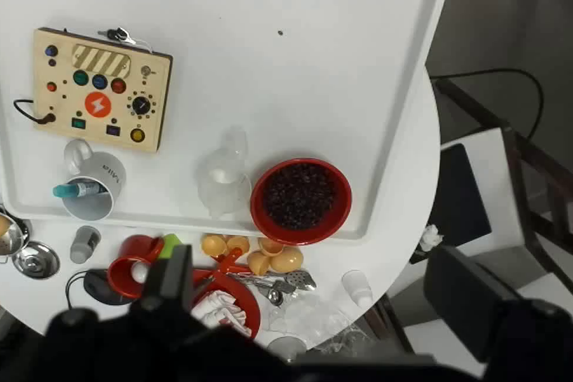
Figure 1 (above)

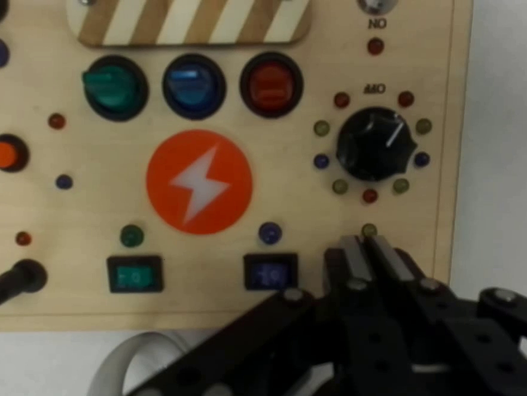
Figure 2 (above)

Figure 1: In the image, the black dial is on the left.
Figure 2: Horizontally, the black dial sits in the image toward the right.
